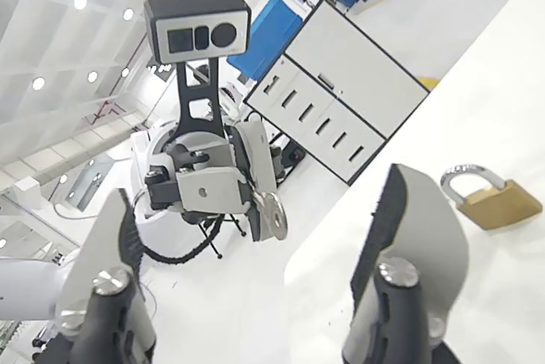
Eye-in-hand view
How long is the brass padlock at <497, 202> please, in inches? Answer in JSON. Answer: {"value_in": 2.5}
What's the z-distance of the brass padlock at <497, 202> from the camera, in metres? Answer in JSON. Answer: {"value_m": 0.246}
